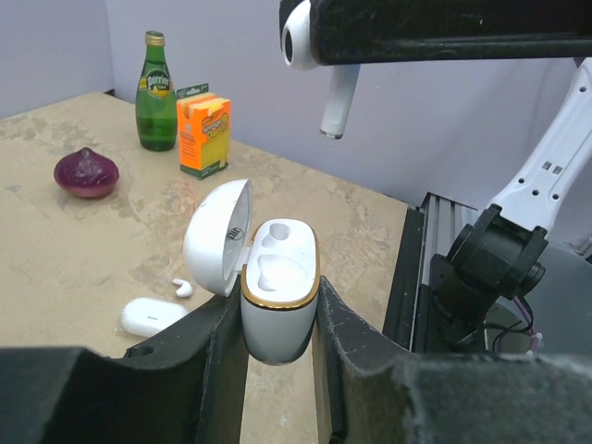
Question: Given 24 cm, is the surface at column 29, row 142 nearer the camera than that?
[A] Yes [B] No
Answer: B

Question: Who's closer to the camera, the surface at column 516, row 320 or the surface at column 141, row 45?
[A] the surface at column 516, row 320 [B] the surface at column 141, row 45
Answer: A

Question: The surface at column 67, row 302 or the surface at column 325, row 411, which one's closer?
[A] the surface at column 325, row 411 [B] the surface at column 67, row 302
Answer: A

